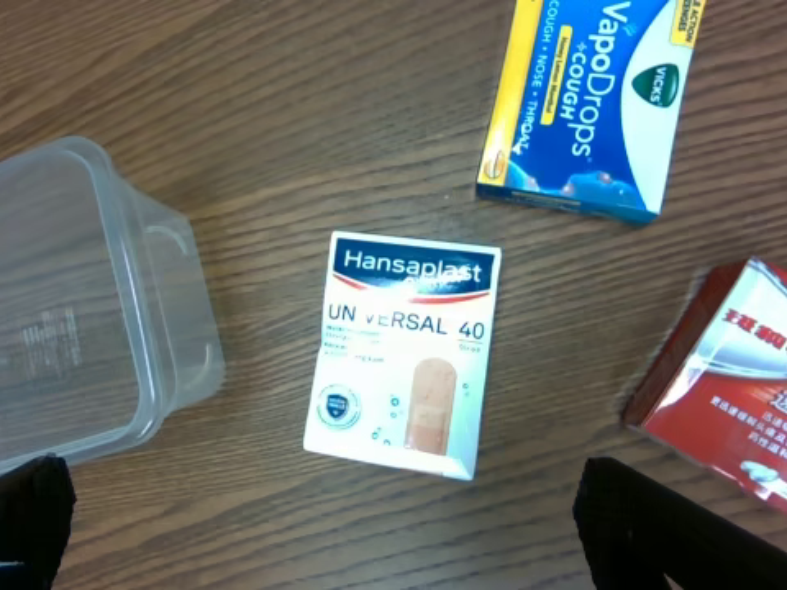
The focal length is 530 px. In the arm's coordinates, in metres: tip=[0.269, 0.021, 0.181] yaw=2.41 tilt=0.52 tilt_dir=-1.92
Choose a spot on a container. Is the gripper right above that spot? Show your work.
Container: at (10, 341)
Where the gripper would land: (388, 386)
Offset right in the image ≈ -0.245 m
Offset up in the image ≈ 0.015 m
Image right, in the arm's axes = (cos(yaw), sin(yaw)) = (cos(2.41), sin(2.41)) = (-0.744, 0.668)
Image up, in the arm's axes = (-sin(yaw), cos(yaw)) = (-0.668, -0.744)
Move = offset right * image right + offset up * image up = -0.245 * (-0.744, 0.668) + 0.015 * (-0.668, -0.744) = (0.172, -0.175) m
Goal = tip + move = (0.269, 0.021) + (0.172, -0.175) = (0.441, -0.154) m
Length of the move = sqrt(0.172^2 + (-0.175)^2) = 0.245 m
Lined up (within 0.02 m)? 0.245 >= 0.02, so no
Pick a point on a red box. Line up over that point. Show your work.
Red box: at (738, 400)
Where the gripper would land: (388, 386)
Offset right in the image ≈ 0.144 m
Offset up in the image ≈ -0.001 m
Image right, in the arm's axes = (cos(yaw), sin(yaw)) = (cos(2.41), sin(2.41)) = (-0.744, 0.668)
Image up, in the arm's axes = (-sin(yaw), cos(yaw)) = (-0.668, -0.744)
Move = offset right * image right + offset up * image up = 0.144 * (-0.744, 0.668) + (-0.001) * (-0.668, -0.744) = (-0.106, 0.097) m
Goal = tip + move = (0.269, 0.021) + (-0.106, 0.097) = (0.163, 0.118) m
Length of the move = sqrt((-0.106)^2 + 0.097^2) = 0.144 m
Lined up before moving (within 0.02 m)? 0.144 >= 0.02, so no
